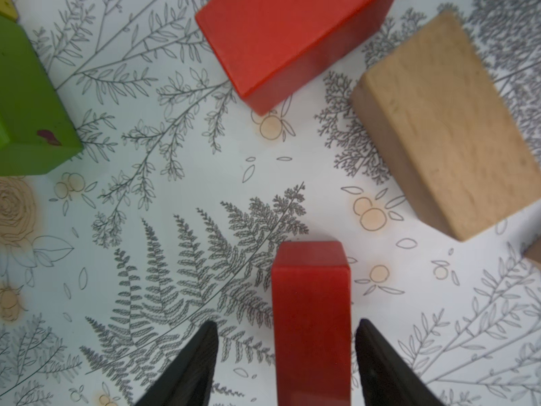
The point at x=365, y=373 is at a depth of 7.9 centimetres.
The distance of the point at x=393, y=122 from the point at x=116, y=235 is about 13.7 centimetres.
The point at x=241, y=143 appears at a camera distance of 10.6 centimetres.
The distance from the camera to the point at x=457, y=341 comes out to 10.1 centimetres.
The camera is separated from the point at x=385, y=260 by 10.1 centimetres.
